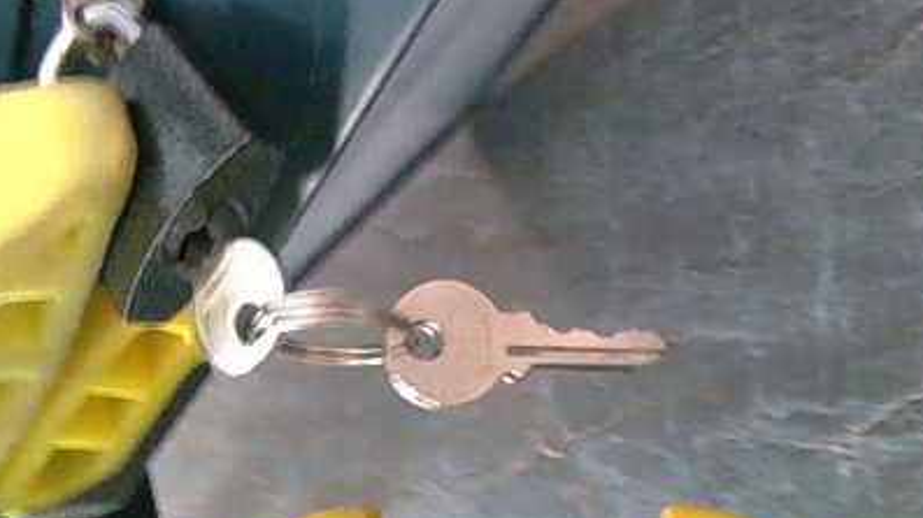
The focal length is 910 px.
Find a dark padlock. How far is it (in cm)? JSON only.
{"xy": [203, 175], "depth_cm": 11.5}
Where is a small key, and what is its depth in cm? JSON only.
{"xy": [456, 344], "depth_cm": 11.8}
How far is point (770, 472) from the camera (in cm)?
17.4
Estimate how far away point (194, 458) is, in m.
0.405
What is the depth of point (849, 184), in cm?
17.5
